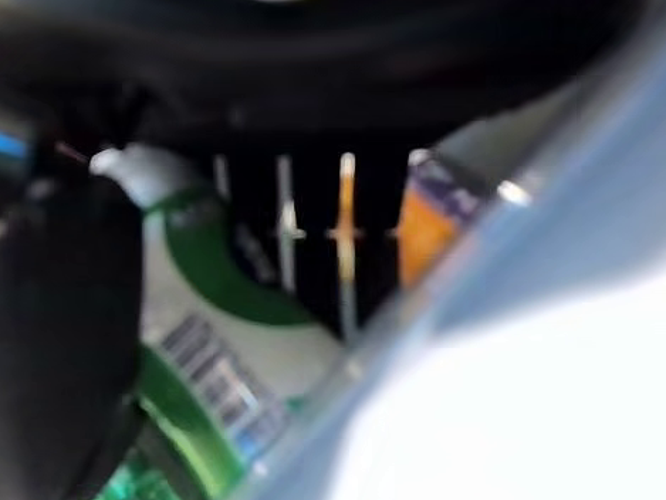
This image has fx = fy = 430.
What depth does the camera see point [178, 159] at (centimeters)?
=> Roughly 6.9 cm.
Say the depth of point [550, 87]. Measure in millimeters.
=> Roughly 65 mm.
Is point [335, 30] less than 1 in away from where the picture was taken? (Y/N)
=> N.
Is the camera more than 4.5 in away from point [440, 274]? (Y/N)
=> N.
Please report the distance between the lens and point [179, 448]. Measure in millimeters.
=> Roughly 59 mm.
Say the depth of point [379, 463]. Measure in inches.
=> Roughly 2.4 in.
